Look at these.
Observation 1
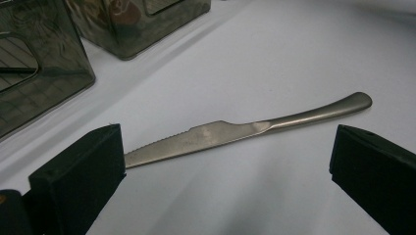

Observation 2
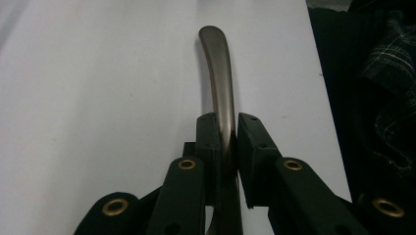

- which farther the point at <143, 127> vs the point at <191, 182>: The point at <143, 127>
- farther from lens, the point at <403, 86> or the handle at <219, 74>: The point at <403, 86>
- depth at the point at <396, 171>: 19.1 cm
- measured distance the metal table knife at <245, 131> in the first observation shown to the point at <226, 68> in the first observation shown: 7.9 cm
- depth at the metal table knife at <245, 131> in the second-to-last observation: 16.2 cm
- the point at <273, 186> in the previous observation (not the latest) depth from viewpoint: 13.8 cm
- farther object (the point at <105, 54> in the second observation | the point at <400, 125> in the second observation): The point at <400, 125> in the second observation
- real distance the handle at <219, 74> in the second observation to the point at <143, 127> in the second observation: 5.6 cm
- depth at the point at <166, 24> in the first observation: 22.5 cm
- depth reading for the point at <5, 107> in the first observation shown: 13.8 cm
